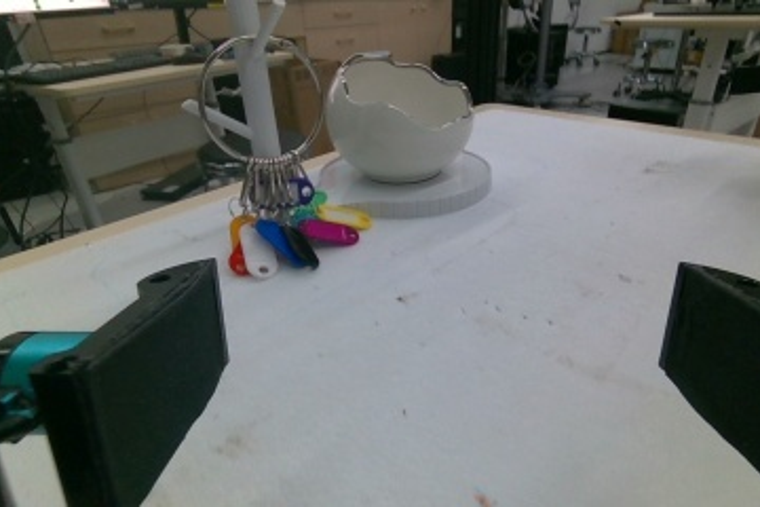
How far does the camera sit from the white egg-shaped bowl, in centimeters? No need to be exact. 36 cm from the camera.
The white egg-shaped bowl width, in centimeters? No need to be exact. Maybe 12 cm.
